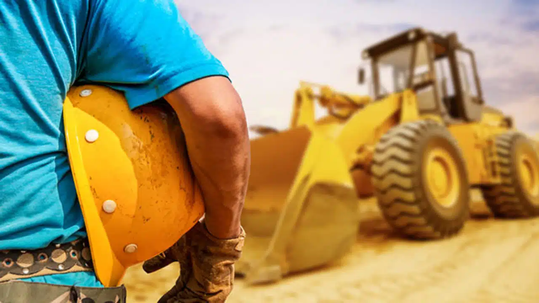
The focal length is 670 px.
<question>gripper aperture needed for the leather work glove at (x=199, y=267) (cm)?</question>
<answer>~11.6 cm.</answer>
<question>From the leather work glove at (x=199, y=267), how far is the yellow hard hat at (x=128, y=177) (cm)?</question>
<answer>~20.7 cm.</answer>
